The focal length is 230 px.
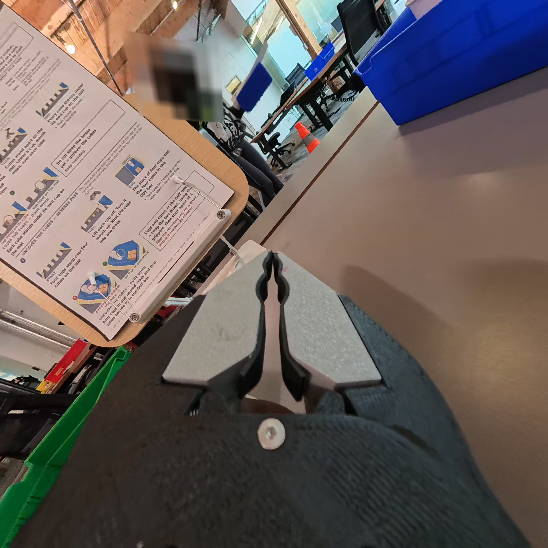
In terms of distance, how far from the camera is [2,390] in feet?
5.077

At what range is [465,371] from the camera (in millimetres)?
125

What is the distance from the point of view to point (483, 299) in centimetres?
13.9

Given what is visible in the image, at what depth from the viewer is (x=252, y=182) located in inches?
85.20

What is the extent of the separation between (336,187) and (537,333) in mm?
320

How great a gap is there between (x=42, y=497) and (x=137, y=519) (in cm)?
46.1

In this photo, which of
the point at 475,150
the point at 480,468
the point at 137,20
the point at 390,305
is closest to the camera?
the point at 480,468

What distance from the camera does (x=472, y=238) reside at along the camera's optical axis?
166 millimetres

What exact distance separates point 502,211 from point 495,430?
14.2 centimetres

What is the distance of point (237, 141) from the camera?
6.152ft

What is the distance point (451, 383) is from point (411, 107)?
358 mm

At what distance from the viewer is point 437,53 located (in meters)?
0.247

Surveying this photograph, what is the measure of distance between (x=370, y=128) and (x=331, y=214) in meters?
0.225

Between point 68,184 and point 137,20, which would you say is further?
point 137,20

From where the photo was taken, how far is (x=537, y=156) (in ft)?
0.551

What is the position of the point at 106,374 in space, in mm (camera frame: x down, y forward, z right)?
(146, 335, -244)

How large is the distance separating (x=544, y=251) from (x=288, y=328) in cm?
16.0

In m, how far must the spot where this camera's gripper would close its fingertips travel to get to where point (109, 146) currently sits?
0.345

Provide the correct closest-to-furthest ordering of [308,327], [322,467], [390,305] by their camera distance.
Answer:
[322,467]
[308,327]
[390,305]

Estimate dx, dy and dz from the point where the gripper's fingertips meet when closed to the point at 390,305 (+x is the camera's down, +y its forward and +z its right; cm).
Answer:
(3.9, 2.8, 9.2)

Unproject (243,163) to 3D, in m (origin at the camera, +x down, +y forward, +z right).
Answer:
(-0.986, 2.049, -0.268)

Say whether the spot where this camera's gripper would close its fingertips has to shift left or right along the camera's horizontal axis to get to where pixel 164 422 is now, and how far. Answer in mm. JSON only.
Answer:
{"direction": "left", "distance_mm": 26}

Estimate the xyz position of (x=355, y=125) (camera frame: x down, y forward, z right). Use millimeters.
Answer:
(-328, 507, 180)

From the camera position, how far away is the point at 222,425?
5.1 centimetres

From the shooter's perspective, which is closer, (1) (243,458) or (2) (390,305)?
(1) (243,458)

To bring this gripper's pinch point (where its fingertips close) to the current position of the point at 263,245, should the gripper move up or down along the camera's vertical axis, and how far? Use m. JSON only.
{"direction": "up", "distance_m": 0.044}

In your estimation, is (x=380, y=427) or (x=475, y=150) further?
(x=475, y=150)
